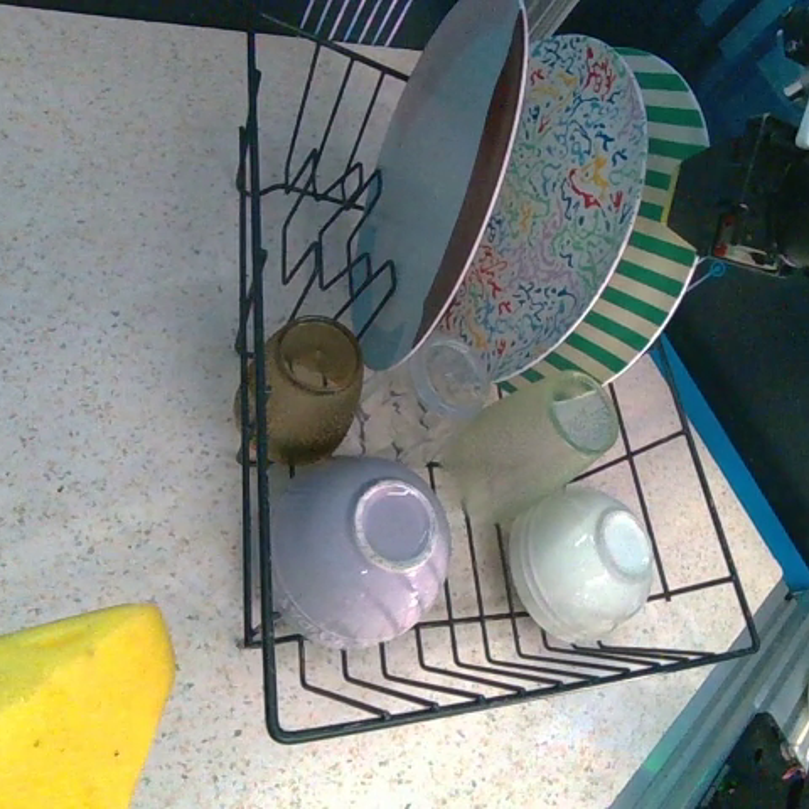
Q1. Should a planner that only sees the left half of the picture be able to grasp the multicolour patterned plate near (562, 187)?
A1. No

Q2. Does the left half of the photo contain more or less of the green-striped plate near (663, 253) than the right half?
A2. Less

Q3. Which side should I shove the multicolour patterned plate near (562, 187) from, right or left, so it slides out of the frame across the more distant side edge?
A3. Right

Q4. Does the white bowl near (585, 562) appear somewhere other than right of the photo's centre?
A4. No

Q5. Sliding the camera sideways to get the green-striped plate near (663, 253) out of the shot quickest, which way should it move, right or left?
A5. Left

